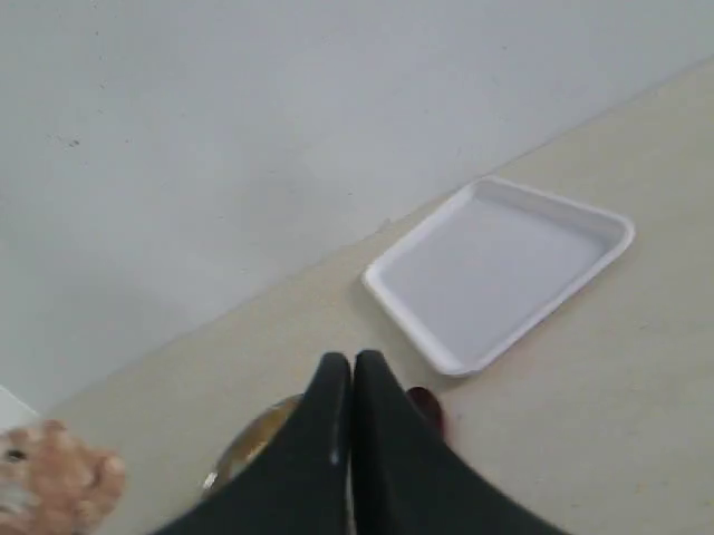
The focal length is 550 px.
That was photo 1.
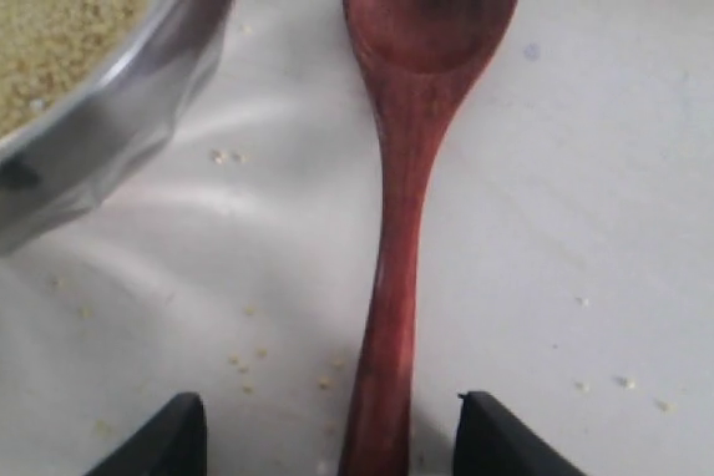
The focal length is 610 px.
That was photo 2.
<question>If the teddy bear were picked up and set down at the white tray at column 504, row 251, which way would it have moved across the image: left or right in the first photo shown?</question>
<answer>right</answer>
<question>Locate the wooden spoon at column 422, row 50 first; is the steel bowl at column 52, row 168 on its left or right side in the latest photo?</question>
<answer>left</answer>
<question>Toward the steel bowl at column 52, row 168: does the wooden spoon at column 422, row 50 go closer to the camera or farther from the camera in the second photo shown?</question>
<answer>closer</answer>
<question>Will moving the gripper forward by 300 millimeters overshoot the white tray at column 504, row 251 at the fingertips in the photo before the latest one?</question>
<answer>No.</answer>
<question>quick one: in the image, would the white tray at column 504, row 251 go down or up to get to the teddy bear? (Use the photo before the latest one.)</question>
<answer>down</answer>
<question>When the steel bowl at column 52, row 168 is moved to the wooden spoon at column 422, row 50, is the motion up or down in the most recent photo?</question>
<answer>up</answer>
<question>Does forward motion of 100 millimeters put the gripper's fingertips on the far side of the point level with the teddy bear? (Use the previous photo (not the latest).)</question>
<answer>No.</answer>
